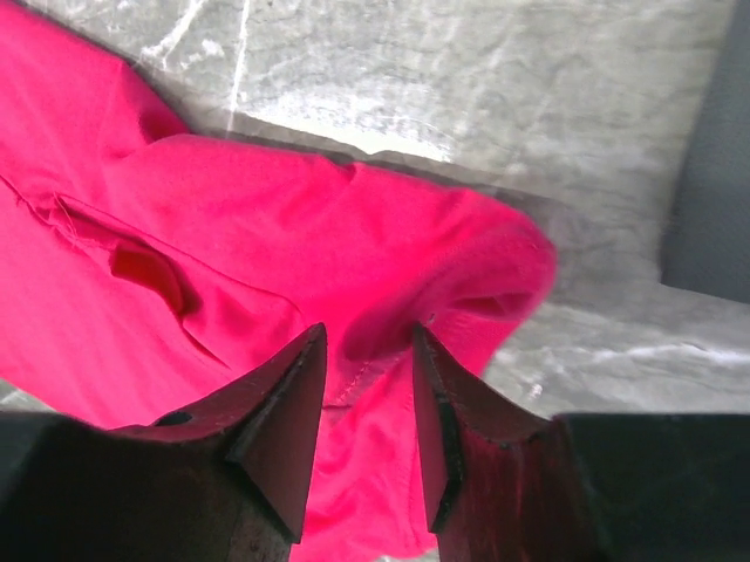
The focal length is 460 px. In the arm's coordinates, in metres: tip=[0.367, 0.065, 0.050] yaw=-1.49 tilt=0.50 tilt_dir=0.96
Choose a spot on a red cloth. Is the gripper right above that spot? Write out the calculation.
Red cloth: at (168, 252)
Spot straight below the gripper: (385, 311)
Error right in the image ≈ -0.111 m
Error up in the image ≈ -0.005 m (measured in the arm's xy plane; from this camera angle, the point appears above the landing spot)
Image right, in the arm's axes = (cos(yaw), sin(yaw)) = (cos(-1.49), sin(-1.49)) = (0.081, -0.997)
Image up, in the arm's axes = (-sin(yaw), cos(yaw)) = (0.997, 0.081)
Move = error right × image right + error up × image up = -0.111 × (0.081, -0.997) + (-0.005) × (0.997, 0.081) = (-0.014, 0.110) m
Goal = tip + move = (0.367, 0.065) + (-0.014, 0.110) = (0.353, 0.175) m
Distance to move = √((-0.014)² + 0.110²) = 0.111 m
Lined up (within 0.02 m)? 0.111 ≥ 0.02, so no
